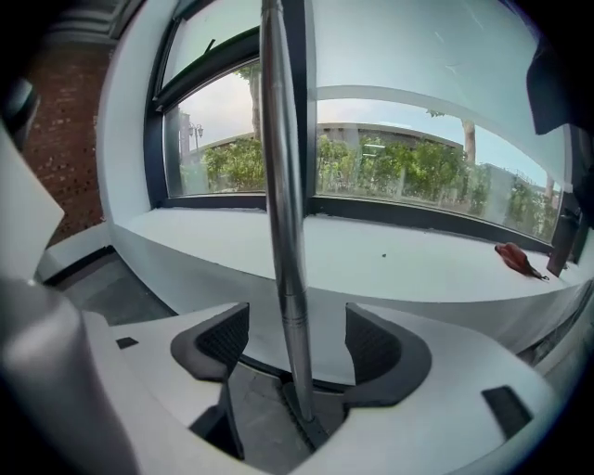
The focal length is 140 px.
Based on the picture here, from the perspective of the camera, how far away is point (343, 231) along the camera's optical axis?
294mm

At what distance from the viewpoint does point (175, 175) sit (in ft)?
2.075

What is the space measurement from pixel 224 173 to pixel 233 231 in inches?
15.16

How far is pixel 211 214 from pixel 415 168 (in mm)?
671

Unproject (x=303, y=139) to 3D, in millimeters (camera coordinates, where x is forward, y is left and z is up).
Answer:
(295, -17, 225)

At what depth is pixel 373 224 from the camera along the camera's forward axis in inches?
13.21

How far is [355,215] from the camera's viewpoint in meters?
0.373

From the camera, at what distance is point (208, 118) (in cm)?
45.7

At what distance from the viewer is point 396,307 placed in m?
0.126

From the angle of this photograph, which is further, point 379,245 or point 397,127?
point 397,127

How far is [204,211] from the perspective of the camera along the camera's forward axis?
0.461m

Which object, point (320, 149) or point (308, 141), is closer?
point (308, 141)

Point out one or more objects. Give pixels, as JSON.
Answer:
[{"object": "handle", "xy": [284, 214]}]

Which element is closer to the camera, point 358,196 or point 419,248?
point 419,248

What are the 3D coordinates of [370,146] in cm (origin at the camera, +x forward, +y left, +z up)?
(35.5, -22.8, 26.9)

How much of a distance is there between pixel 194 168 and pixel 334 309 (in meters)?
0.814

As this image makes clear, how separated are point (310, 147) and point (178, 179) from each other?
2.565 feet

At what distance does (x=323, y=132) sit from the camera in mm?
376
